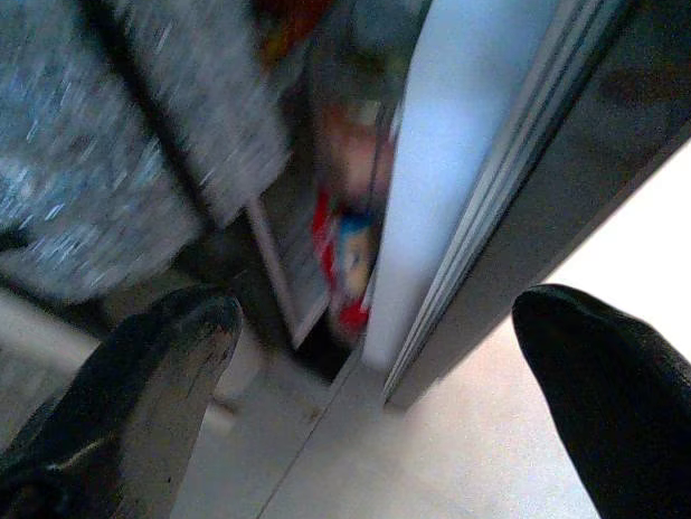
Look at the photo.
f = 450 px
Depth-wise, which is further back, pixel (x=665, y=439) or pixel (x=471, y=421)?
Pixel (x=471, y=421), I'd say.
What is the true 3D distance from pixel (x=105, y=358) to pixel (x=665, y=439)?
It comes to 8.2 cm.
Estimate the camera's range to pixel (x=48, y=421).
5.9 cm or so.
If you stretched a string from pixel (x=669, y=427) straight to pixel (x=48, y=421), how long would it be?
~8.4 cm
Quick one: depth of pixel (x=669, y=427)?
Estimated at 6.2 cm.
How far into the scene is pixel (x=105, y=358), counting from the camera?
About 6.7 cm from the camera.
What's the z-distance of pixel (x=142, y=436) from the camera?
6.4 cm.
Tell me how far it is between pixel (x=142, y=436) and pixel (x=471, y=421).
Just about 77.0 cm.
